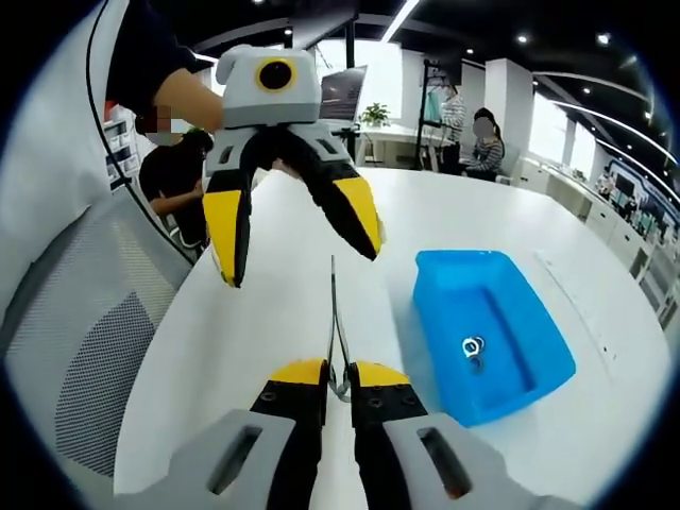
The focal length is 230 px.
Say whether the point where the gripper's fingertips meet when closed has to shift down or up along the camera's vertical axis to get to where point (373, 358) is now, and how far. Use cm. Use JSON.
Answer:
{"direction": "down", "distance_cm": 2.3}

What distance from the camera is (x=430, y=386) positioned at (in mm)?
153

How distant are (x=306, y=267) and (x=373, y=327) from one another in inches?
4.54

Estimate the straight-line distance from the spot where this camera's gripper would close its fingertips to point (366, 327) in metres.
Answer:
0.08

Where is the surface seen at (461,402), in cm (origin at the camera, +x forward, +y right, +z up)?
(11.1, 8.0, -9.5)

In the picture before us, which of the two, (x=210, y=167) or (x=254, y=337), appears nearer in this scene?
(x=210, y=167)

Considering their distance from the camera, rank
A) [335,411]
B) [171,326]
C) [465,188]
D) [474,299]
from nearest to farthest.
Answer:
[335,411] → [171,326] → [474,299] → [465,188]

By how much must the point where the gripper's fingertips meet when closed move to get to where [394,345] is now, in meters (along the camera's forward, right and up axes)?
(0.062, 0.044, -0.016)

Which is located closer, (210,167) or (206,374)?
(210,167)

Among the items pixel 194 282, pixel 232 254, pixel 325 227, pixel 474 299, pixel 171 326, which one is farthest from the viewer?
pixel 325 227

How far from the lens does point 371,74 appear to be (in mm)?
3034

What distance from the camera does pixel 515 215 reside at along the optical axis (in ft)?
1.42

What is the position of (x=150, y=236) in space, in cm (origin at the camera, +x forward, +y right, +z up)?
(21.6, -25.3, 3.0)

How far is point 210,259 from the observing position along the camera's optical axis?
28.4 cm

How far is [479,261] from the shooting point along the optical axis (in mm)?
218

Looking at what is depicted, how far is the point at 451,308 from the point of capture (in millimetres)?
216

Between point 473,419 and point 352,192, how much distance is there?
0.15 metres

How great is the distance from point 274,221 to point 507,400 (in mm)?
404

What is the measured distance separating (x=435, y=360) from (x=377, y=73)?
4.52m

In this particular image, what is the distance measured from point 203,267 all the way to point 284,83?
0.831 ft

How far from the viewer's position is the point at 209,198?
95 mm

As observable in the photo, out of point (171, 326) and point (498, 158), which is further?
point (498, 158)

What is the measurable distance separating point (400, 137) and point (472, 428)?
2.18m

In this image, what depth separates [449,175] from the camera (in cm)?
64.4

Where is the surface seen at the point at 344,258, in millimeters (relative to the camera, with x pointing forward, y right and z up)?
(288, 4, 1)

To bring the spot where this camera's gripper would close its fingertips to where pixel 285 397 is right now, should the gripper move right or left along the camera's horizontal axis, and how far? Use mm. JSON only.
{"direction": "left", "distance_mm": 24}

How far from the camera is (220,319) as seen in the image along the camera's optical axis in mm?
204
